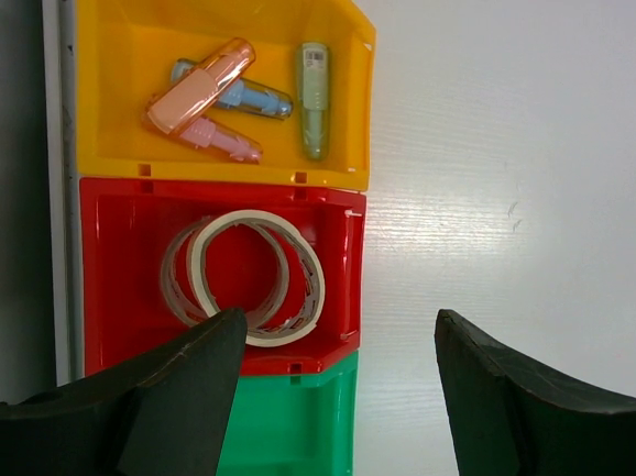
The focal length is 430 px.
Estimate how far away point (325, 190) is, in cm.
26.8
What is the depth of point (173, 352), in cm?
10.2
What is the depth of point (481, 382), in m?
0.096
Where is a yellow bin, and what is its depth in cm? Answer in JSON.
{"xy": [133, 41], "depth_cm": 29.3}
